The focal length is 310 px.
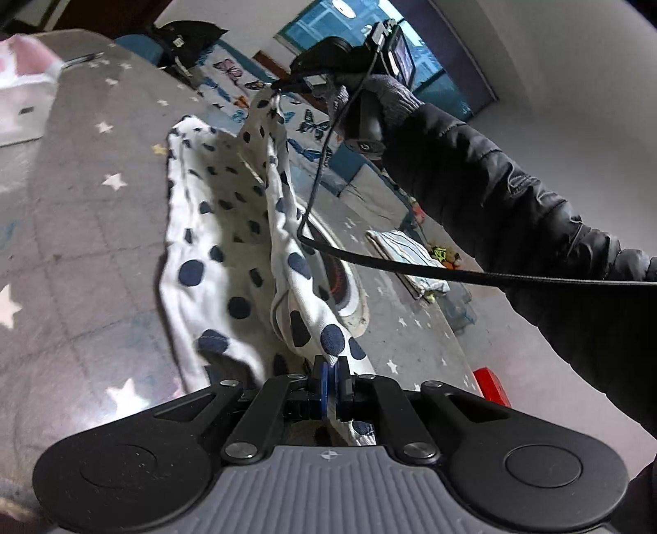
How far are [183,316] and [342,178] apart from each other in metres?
2.20

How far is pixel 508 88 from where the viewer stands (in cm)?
223.1

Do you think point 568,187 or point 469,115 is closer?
point 568,187

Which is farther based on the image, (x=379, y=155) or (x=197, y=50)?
(x=197, y=50)

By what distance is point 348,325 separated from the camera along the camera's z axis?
1.212 ft

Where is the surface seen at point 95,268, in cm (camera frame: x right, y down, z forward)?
(-15.3, -1.4, 15.4)

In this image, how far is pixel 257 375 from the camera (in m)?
0.20

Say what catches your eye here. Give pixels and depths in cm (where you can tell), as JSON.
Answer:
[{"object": "folded blue-striped cloth", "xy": [406, 255]}, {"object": "grey star-printed table cover", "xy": [82, 197], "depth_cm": 17.0}]

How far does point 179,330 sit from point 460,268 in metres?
2.39

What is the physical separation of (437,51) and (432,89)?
0.45 meters

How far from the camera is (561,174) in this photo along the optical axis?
181.8cm

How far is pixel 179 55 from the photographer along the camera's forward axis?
3.428 feet

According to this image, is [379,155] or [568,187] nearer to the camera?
[379,155]

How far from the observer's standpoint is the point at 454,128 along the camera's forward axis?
0.815 ft

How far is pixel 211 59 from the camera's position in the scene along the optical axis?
1345 millimetres

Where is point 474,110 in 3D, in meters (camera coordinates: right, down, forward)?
(1.587, -1.994, 2.716)

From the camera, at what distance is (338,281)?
44.1cm

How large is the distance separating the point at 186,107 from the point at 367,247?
1.546 feet
